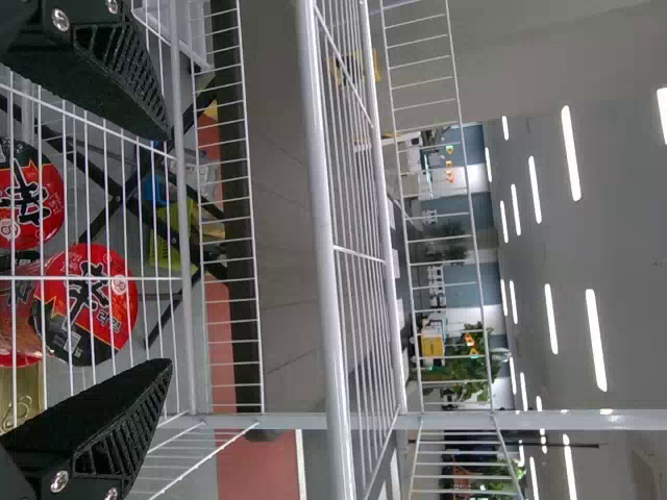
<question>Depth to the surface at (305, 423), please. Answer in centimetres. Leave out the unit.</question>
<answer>49.4</answer>
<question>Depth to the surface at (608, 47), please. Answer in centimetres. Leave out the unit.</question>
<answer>155.6</answer>
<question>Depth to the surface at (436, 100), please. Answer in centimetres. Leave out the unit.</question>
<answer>186.7</answer>
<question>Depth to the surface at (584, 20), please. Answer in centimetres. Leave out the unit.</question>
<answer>138.3</answer>
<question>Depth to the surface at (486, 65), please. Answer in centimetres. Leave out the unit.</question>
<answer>161.3</answer>
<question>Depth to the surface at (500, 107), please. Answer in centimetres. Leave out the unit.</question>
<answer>203.1</answer>
